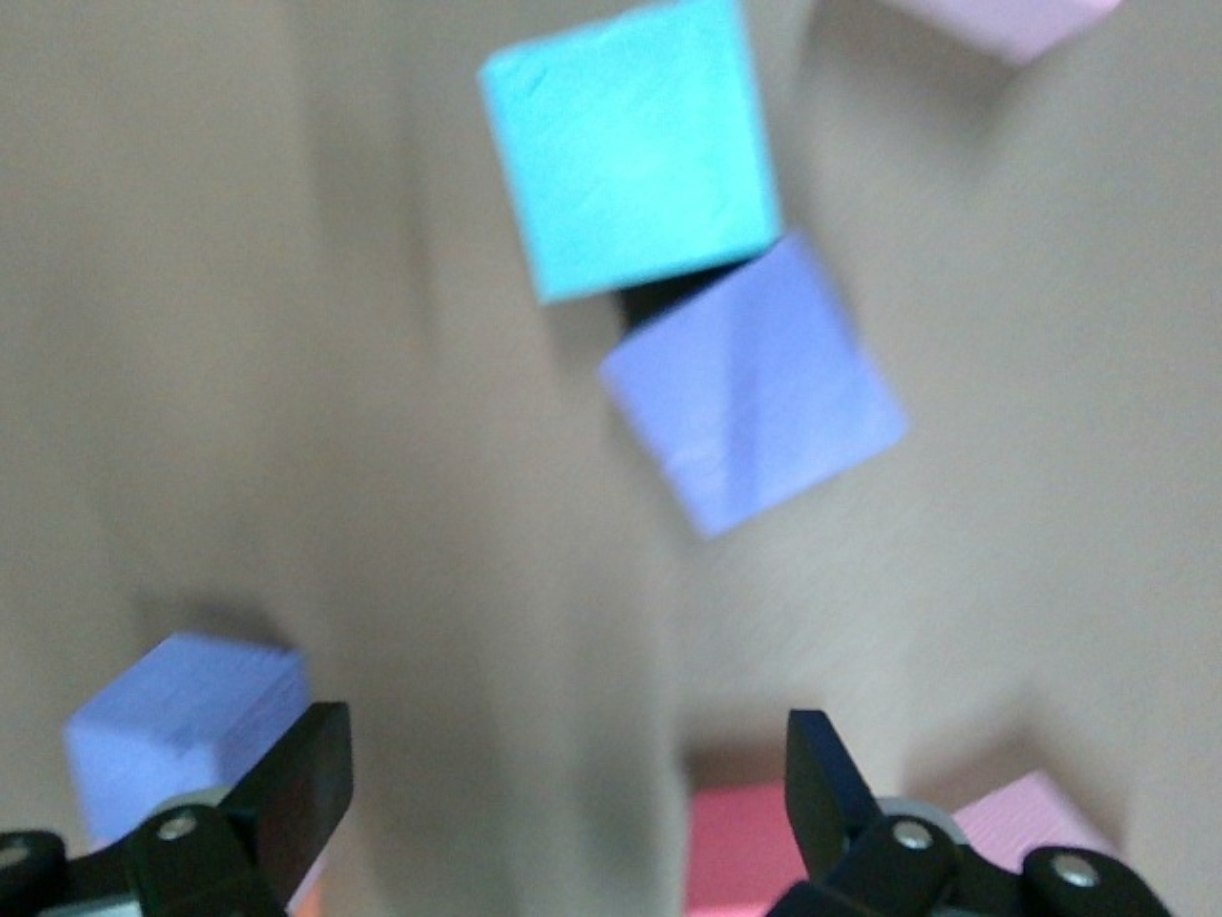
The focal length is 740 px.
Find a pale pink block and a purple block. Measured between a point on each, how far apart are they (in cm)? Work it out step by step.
Pale pink block: at (1016, 29), depth ≈ 19.1 cm
Purple block: at (753, 392), depth ≈ 19.5 cm
Gap across the image ≈ 11.6 cm
Depth gap = 19.5 − 19.1 = 0.4 cm
Total distance = √(gap across the image² + depth gap²) = √(11.6² + 0.4²) = 11.6 cm
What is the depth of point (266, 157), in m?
0.251
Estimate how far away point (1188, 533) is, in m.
0.248
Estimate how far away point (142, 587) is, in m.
0.316
